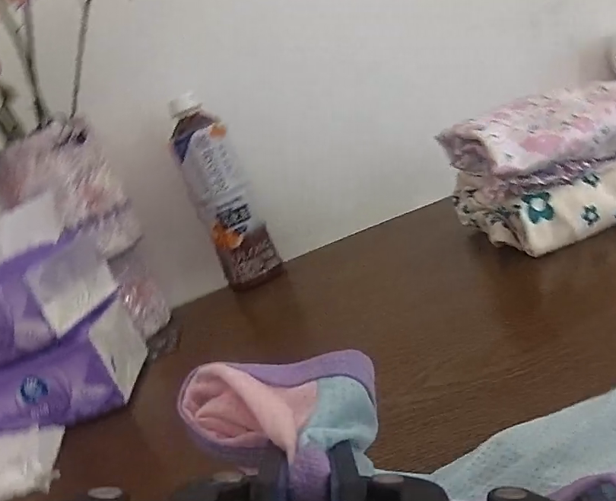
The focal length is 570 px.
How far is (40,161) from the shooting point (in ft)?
1.603

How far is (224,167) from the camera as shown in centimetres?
55.9

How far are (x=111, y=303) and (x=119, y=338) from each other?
0.032 m

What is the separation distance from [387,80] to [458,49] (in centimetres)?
9.4

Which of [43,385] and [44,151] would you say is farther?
[44,151]

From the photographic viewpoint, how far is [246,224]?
57.4cm

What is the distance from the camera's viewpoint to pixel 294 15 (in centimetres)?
58.8

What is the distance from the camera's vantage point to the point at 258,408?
0.160 m

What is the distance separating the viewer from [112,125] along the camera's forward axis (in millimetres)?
596

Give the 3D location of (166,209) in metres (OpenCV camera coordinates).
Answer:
(-0.159, -0.048, 0.623)

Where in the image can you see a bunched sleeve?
(275, 401)

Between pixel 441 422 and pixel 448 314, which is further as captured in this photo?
pixel 448 314

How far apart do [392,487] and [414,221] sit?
50.3cm

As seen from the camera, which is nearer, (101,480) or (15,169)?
(101,480)

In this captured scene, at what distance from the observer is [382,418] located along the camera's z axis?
28.9 centimetres

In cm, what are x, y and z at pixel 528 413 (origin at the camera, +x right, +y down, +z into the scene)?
(10.5, 7.5, 24.5)

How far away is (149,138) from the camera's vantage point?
604 millimetres

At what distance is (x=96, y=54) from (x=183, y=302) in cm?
30.3
